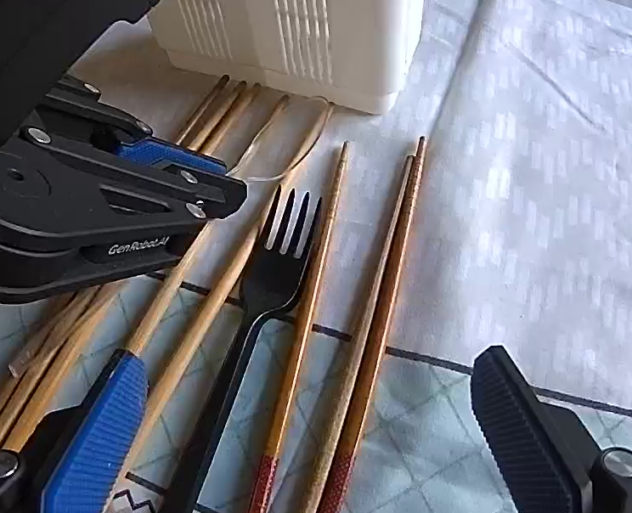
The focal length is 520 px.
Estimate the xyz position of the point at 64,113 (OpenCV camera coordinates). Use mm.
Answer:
(-88, -49, 163)

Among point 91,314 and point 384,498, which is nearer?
point 384,498

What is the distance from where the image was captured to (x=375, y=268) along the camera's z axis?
0.219 metres

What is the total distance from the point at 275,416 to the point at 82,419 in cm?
10.9

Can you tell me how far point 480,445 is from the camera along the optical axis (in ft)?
0.600

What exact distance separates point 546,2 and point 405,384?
0.841ft

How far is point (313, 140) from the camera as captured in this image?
24.6 cm

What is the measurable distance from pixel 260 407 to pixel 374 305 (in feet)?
0.198

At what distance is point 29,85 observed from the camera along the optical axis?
3.39 inches

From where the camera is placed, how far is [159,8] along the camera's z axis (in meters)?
0.232

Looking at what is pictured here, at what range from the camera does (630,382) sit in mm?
188

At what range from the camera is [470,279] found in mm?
212

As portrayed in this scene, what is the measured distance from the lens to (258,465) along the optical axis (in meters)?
0.184

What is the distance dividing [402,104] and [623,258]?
0.436 feet

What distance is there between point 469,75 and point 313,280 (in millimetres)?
141

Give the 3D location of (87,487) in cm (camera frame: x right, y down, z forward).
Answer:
(-4.1, 4.3, 8.3)

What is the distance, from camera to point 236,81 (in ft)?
0.880

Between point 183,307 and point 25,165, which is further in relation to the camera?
point 183,307

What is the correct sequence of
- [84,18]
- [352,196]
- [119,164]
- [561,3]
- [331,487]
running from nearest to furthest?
[84,18], [119,164], [331,487], [352,196], [561,3]

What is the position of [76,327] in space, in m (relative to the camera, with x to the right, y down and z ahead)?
(-0.105, 0.032, 0.212)

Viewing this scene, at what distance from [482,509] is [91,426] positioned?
14.8 centimetres

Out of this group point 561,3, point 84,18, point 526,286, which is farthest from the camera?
point 561,3

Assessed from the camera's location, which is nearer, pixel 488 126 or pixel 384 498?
pixel 384 498
